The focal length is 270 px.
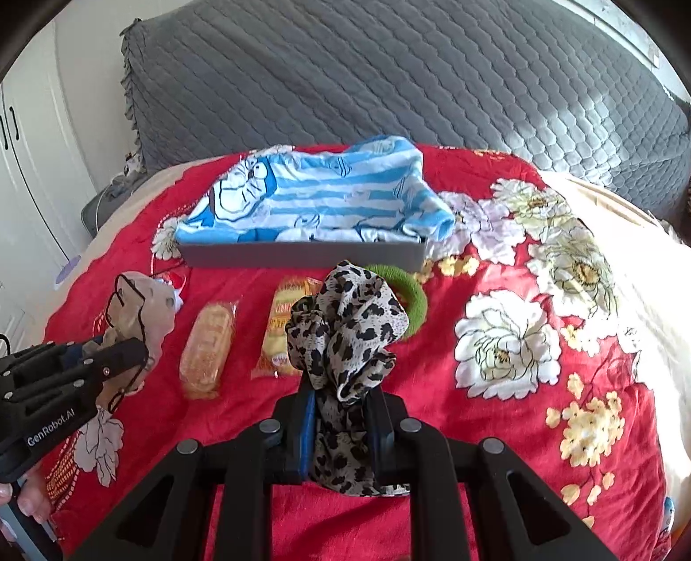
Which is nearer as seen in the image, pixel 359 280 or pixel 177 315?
pixel 359 280

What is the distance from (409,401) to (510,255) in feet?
0.65

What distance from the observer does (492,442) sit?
5.8 centimetres

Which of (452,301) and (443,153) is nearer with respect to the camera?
(452,301)

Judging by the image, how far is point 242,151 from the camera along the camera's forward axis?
63.7 cm

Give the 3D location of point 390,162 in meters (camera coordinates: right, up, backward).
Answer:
(0.068, 0.179, -0.380)

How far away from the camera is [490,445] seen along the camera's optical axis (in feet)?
0.19

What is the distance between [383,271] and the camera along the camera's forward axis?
25.1cm

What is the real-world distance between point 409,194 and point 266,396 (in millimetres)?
252

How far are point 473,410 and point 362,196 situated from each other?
308mm

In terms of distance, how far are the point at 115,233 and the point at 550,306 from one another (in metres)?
0.73

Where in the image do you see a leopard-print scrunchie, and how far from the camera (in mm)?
[343, 321], 100 mm

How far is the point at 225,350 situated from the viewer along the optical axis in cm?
21.5

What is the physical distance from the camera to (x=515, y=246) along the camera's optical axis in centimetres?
27.4

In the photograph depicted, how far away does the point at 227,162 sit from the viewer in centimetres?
52.8

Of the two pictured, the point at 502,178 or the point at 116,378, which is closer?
the point at 116,378

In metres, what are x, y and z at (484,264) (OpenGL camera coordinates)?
(0.139, 0.018, -0.248)

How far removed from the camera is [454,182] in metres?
0.39
